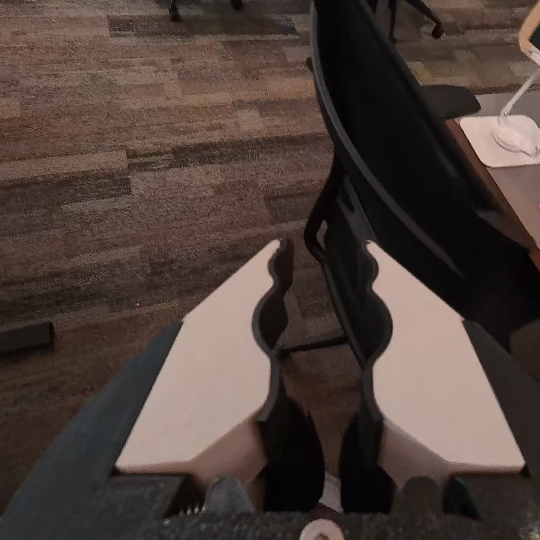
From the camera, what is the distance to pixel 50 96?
1.885m

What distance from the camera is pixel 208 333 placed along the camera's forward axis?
9.4 cm

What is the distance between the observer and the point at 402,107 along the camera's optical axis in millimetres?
327

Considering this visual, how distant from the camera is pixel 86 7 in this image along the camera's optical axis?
2.249m

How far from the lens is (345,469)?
0.788m

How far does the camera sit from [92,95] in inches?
75.18

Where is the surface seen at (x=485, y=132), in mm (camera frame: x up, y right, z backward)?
(344, 548, -870)

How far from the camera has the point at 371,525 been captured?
0.048 m

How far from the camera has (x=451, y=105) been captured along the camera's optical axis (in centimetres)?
73.0

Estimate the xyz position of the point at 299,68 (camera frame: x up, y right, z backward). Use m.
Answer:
(1.102, 0.194, -2.094)

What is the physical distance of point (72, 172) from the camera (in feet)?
5.487

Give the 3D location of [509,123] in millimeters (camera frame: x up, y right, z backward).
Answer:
(379, 626, -885)
